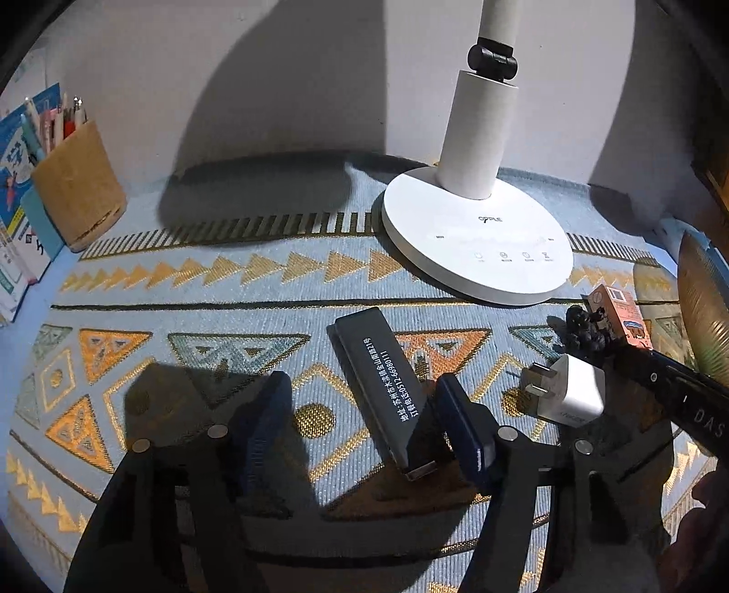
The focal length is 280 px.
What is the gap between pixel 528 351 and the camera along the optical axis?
0.14 meters

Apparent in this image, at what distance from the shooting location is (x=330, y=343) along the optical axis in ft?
0.45

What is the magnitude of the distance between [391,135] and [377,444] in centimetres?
25.6

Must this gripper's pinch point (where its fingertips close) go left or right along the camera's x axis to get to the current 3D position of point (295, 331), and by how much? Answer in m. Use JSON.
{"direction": "left", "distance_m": 0.034}

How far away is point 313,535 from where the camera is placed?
8.2 cm

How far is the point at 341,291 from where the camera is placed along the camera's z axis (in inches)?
6.27

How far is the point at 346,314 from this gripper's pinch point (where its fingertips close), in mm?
36

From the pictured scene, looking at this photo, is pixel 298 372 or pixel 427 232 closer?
pixel 298 372

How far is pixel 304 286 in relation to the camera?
0.16 m

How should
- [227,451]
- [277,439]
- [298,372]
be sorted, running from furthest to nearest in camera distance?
[298,372]
[277,439]
[227,451]

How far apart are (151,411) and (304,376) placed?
86mm

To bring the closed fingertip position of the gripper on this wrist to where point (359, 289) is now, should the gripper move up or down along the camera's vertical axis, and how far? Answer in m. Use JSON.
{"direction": "up", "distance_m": 0.043}

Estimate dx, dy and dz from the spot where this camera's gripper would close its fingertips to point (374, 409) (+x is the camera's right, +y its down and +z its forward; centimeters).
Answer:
(0.6, 0.9, -2.0)

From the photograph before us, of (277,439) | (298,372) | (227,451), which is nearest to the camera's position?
(227,451)

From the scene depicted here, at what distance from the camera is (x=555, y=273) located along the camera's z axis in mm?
155

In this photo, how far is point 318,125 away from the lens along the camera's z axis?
0.735ft

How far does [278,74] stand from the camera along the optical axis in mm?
177

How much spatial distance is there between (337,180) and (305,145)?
56mm

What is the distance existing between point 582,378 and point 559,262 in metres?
0.10

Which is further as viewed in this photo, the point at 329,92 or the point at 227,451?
the point at 329,92

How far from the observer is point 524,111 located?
0.20 meters

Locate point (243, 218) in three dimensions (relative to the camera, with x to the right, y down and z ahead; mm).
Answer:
(-93, -68, 201)

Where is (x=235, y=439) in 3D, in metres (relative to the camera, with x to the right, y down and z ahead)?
(-0.037, 0.040, 0.070)

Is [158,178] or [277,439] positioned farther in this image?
[158,178]

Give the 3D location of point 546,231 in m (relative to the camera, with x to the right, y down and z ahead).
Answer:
(0.148, -0.058, 0.183)

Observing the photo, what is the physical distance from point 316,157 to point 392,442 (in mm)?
254

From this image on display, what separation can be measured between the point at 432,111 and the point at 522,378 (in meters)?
0.24
